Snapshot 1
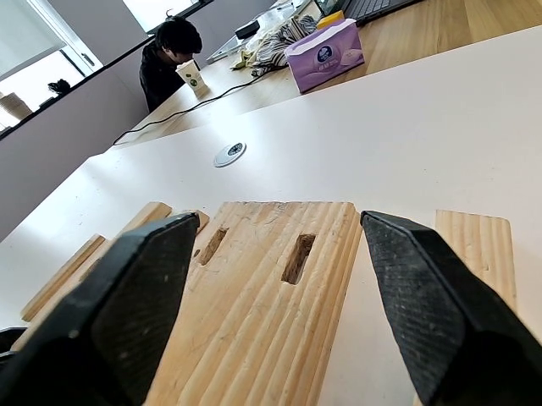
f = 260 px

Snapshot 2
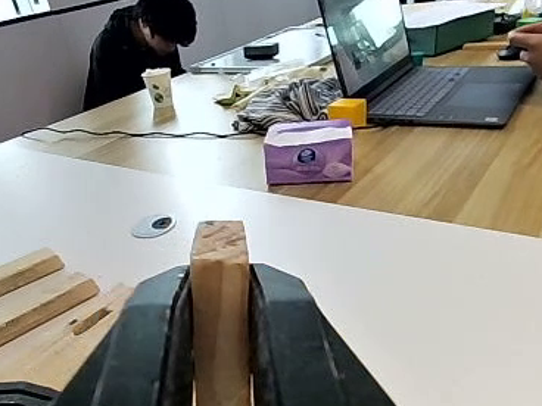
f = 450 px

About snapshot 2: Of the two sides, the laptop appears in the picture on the right.
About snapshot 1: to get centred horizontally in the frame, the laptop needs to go left.
